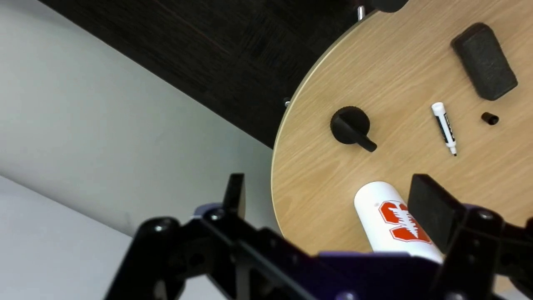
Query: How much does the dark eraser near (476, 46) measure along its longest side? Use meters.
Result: 0.132 m.
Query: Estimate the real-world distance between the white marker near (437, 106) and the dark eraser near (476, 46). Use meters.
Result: 0.109 m.
